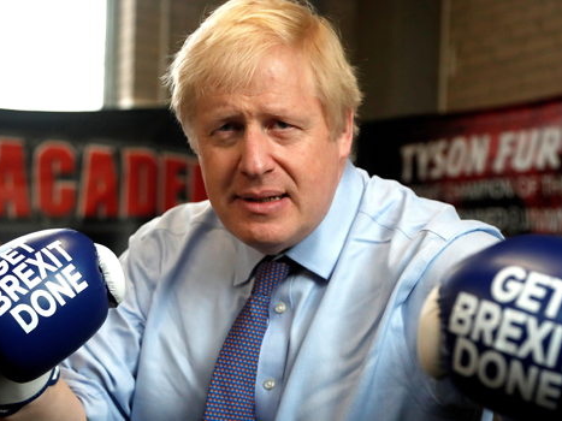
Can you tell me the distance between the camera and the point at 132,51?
396 centimetres

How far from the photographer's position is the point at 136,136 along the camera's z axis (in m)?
2.95

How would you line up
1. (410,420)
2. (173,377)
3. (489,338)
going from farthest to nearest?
(173,377) → (410,420) → (489,338)

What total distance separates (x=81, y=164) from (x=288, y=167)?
182 centimetres

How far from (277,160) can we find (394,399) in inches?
18.0

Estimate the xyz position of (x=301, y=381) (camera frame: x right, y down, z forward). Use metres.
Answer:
(0.03, 0.29, 1.12)

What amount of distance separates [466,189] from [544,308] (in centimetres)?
240

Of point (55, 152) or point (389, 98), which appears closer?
point (55, 152)

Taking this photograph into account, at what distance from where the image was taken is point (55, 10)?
150 inches

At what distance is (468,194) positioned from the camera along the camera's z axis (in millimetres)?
3015

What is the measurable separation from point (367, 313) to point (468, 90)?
323cm

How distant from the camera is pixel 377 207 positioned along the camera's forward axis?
1.32 m

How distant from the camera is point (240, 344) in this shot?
1200mm

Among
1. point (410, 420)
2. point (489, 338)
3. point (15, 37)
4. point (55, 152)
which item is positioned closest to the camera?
point (489, 338)

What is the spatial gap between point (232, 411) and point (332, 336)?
22cm

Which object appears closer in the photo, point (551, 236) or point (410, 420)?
point (551, 236)

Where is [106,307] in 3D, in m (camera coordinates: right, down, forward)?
(-0.29, 0.16, 1.10)

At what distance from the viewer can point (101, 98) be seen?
405 centimetres

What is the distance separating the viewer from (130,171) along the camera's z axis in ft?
9.58

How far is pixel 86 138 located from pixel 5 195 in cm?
42

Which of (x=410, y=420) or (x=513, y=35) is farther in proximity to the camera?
(x=513, y=35)

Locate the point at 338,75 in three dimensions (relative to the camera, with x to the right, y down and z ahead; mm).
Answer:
(107, -251, 1220)

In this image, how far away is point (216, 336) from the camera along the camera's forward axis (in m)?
1.28
